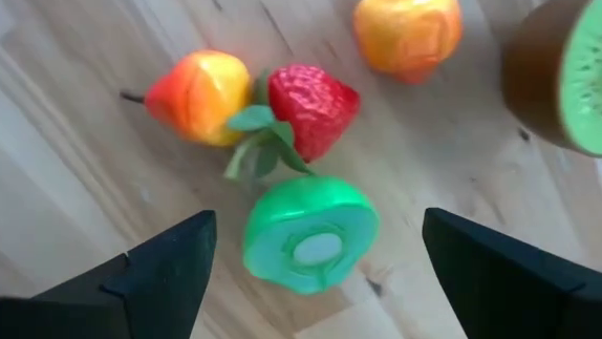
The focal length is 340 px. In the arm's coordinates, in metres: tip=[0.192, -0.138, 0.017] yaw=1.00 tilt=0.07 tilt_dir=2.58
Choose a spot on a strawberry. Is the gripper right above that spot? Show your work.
Strawberry: at (312, 108)
Going straight down, the gripper lands at: (326, 220)
Gap right in the image ≈ -0.005 m
Gap up in the image ≈ 0.036 m
Image right, in the arm's axes = (cos(yaw), sin(yaw)) = (cos(1.00), sin(1.00)) = (0.540, 0.841)
Image up, in the arm's axes = (-sin(yaw), cos(yaw)) = (-0.841, 0.540)
Move = gap right × image right + gap up × image up = -0.005 × (0.540, 0.841) + 0.036 × (-0.841, 0.540) = (-0.033, 0.015) m
Target = tip + move = (0.192, -0.138) + (-0.033, 0.015) = (0.159, -0.123) m
Distance to move = √((-0.033)² + 0.015²) = 0.036 m
Lined up (within 0.02 m)? 0.036 ≥ 0.02, so no
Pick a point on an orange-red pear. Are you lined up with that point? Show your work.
Orange-red pear: at (198, 94)
Going straight down, the gripper lands at: (326, 220)
Gap right in the image ≈ -0.038 m
Gap up in the image ≈ 0.039 m
Image right, in the arm's axes = (cos(yaw), sin(yaw)) = (cos(1.00), sin(1.00)) = (0.540, 0.841)
Image up, in the arm's axes = (-sin(yaw), cos(yaw)) = (-0.841, 0.540)
Move = gap right × image right + gap up × image up = -0.038 × (0.540, 0.841) + 0.039 × (-0.841, 0.540) = (-0.053, -0.011) m
Target = tip + move = (0.192, -0.138) + (-0.053, -0.011) = (0.139, -0.149) m
Distance to move = √((-0.053)² + (-0.011)²) = 0.054 m
Lined up (within 0.02 m)? 0.054 ≥ 0.02, so no
